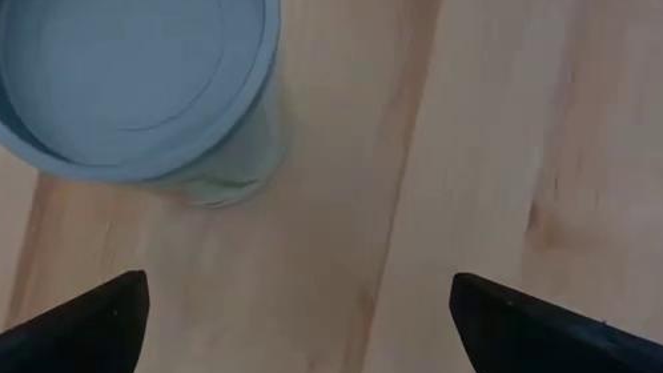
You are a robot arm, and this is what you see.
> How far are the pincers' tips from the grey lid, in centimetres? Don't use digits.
Seven centimetres.
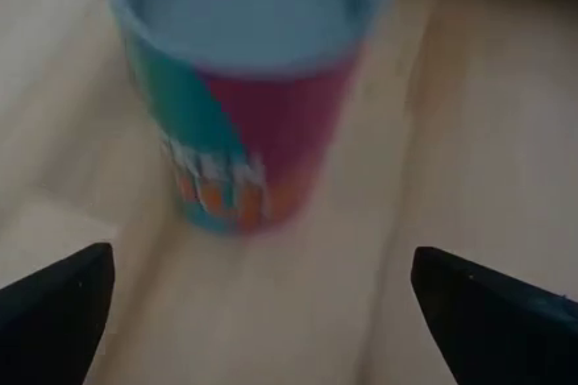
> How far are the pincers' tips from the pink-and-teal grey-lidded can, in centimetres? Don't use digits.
Six centimetres.
